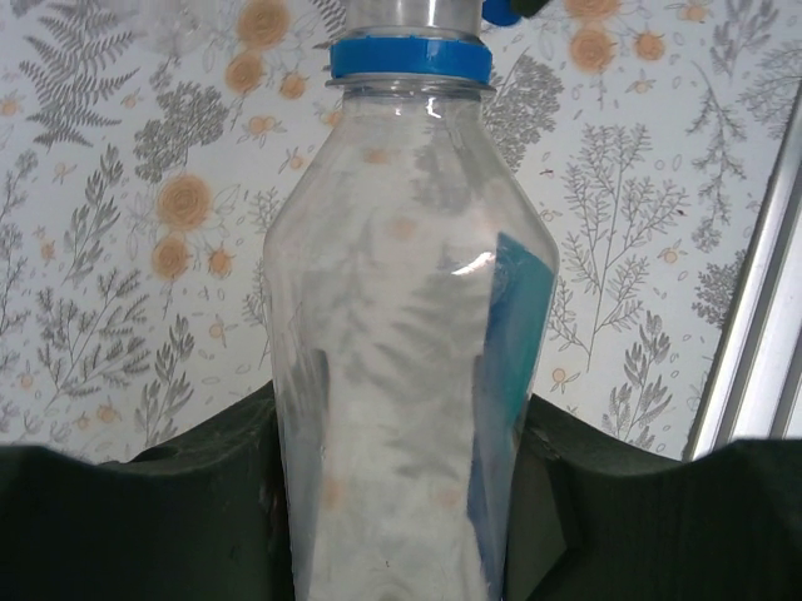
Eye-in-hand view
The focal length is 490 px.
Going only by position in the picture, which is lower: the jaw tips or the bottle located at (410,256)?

The jaw tips.

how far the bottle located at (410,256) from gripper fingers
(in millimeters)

Roughly 78 millimetres.

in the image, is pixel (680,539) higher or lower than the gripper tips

Lower.

